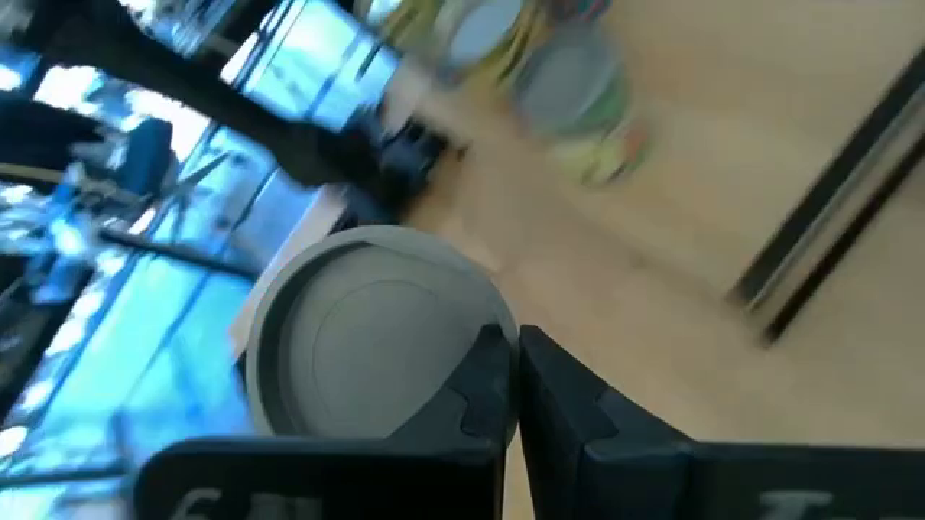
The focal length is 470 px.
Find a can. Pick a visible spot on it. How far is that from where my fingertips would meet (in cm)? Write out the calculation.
Where the fingertips would meet: pixel (510, 347), depth ~ 11.0 cm
Can: pixel (573, 96), depth ~ 26.2 cm
Forward = object depth - fingertip depth = 26.2 - 11.0 = 15.2 cm
Right of the fingertips ~ 5.0 cm
Down from the fingertips ~ -11.4 cm
Total distance = sqrt(forward**2 + right**2 + down**2) = sqrt(15.2**2 + 5.0**2 + (-11.4)**2) = 19.6 cm
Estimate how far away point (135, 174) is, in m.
2.19
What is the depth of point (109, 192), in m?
2.06
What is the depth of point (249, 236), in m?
2.42
